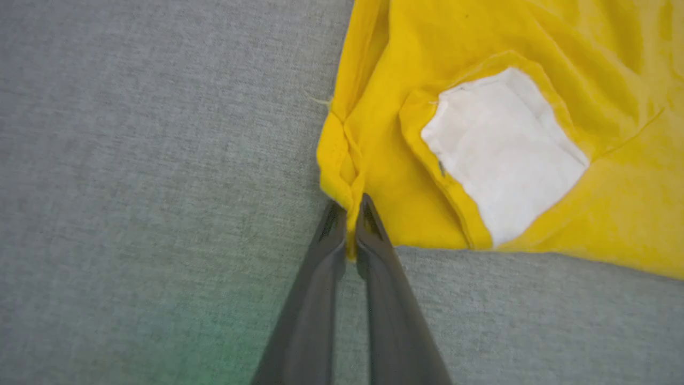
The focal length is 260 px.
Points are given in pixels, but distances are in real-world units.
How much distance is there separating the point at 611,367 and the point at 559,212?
7.1 centimetres

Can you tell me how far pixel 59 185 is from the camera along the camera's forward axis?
0.094 metres

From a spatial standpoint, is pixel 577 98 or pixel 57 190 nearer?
pixel 57 190

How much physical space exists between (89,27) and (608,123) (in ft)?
0.785

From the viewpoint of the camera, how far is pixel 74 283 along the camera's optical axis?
87 millimetres

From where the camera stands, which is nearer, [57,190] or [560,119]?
[57,190]

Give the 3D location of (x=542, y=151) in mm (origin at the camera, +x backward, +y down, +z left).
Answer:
(-110, -14, -87)

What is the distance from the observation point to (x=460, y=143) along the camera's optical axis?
0.108 metres

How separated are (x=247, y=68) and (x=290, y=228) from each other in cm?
7.2

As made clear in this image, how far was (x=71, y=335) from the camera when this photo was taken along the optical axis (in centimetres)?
8.3

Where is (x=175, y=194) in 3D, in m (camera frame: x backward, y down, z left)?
(-0.097, 0.004, 0.062)

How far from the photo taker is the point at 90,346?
8.3 centimetres

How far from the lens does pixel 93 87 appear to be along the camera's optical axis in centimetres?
10.4

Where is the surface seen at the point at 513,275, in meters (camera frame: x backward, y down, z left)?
(-0.104, 0.037, -0.070)

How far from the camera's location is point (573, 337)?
0.102m

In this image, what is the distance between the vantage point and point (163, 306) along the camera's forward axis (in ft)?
0.292

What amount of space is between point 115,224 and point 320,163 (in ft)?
0.257

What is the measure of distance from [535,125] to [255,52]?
0.420 ft

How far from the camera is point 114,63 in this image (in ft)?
0.353

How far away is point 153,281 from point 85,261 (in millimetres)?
26
